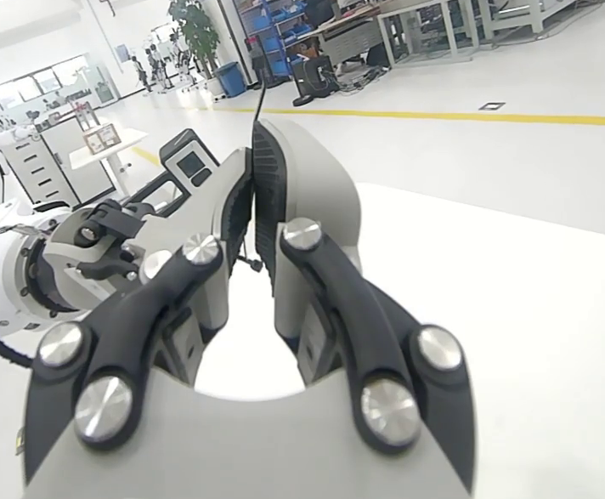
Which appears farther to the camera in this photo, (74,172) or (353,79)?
(353,79)

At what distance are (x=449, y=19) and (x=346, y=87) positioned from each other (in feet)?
3.816

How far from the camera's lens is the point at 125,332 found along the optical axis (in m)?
0.076

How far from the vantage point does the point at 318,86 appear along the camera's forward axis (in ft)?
12.570

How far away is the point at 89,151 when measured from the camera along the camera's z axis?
2603mm

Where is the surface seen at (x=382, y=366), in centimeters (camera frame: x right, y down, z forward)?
(1.3, 1.8, 7.6)

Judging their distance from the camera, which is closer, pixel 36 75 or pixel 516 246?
pixel 516 246

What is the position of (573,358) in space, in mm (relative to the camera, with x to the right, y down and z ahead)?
(261, 93, 458)

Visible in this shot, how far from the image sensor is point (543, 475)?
0.397 m

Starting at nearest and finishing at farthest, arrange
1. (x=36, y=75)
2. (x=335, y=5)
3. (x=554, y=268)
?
(x=554, y=268)
(x=335, y=5)
(x=36, y=75)

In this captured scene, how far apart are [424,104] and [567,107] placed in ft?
2.928

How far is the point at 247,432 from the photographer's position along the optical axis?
0.225 feet

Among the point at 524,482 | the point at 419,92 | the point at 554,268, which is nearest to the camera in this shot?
the point at 524,482

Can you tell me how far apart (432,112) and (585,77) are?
0.881 metres

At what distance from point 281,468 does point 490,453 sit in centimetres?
41.0

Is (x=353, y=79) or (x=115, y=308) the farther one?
(x=353, y=79)

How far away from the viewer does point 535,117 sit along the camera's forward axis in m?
2.243

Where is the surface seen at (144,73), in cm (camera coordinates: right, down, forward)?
(-271.2, -297.5, 570.1)

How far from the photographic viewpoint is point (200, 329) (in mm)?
95

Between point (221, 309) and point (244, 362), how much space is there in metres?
0.495

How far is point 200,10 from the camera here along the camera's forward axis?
4.184 metres

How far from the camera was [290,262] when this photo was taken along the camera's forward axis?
0.092m

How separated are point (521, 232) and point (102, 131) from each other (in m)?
2.774
